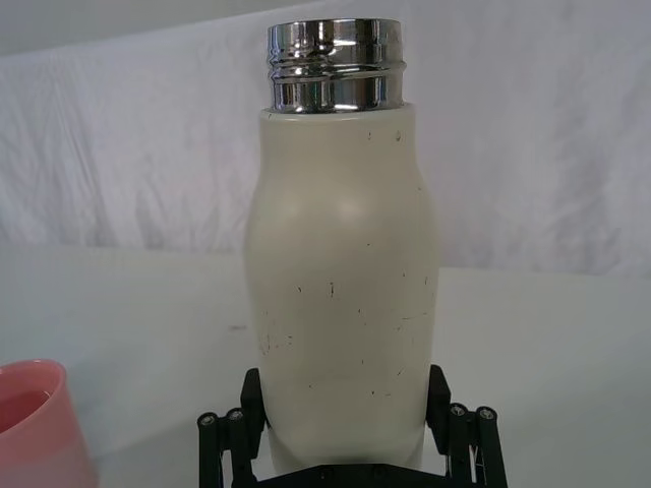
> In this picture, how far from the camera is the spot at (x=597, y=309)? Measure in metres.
0.375
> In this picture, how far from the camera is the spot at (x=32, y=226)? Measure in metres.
0.777
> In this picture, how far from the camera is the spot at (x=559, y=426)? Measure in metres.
0.259
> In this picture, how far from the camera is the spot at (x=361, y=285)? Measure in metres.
0.112
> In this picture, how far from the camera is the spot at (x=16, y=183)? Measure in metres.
0.742
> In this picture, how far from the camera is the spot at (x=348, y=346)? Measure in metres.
0.121
